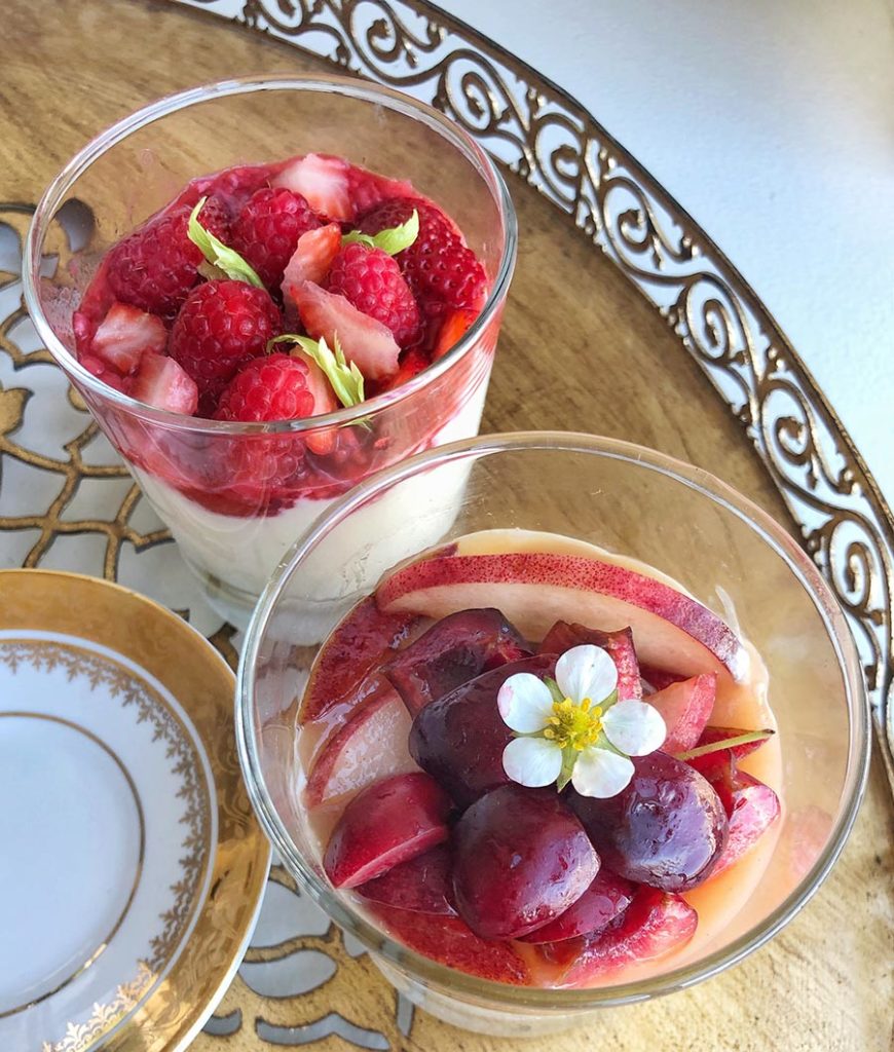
Q1. How wide does the hand have to open to take the clear drinking glass near (631, 527)? Answer in a sentence.
A1. I'd put it at 9.2 centimetres.

Q2. how long the peach slice near (572, 601) is? Tell me briefly.
A2. Roughly 5.4 centimetres at its longest.

Q3. How wide does the hand have to open to take the dark red cherry near (658, 824)? Tell me briefly.
A3. Best guess: 2.1 centimetres.

